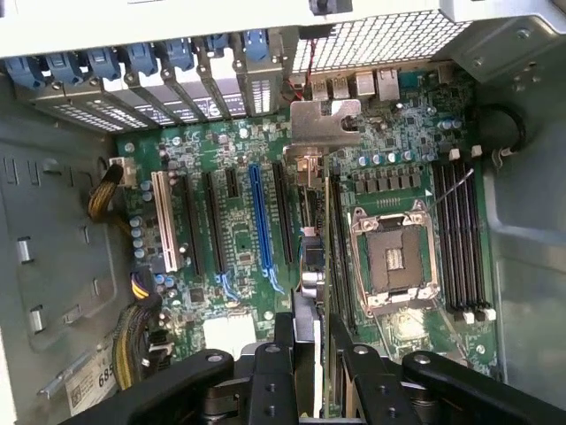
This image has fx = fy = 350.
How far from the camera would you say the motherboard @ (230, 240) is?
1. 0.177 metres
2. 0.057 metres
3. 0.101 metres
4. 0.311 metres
4
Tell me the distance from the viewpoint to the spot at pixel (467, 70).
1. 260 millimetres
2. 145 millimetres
1
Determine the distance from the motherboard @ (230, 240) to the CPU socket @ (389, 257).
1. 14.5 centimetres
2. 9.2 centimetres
1
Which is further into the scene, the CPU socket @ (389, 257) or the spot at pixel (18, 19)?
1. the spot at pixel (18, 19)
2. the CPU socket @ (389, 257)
2
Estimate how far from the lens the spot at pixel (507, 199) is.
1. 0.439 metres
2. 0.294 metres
2
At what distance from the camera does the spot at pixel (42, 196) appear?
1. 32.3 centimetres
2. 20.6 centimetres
2
